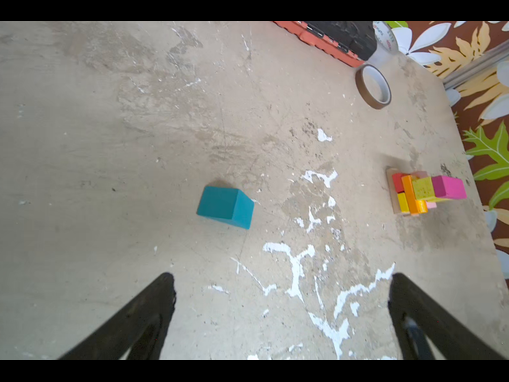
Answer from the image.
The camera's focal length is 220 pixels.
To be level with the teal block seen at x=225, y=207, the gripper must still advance 0.112 meters.
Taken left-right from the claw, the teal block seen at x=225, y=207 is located 0.053 meters left.
